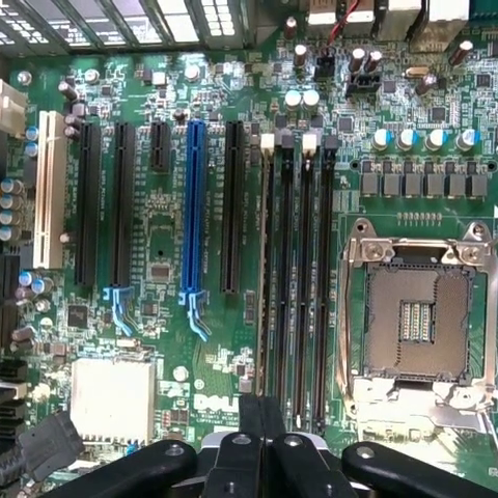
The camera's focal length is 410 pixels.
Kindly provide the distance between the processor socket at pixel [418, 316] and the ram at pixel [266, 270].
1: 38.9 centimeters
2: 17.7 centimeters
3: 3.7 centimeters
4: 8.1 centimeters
4
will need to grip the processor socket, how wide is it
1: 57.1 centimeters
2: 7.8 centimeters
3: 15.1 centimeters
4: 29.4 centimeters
2
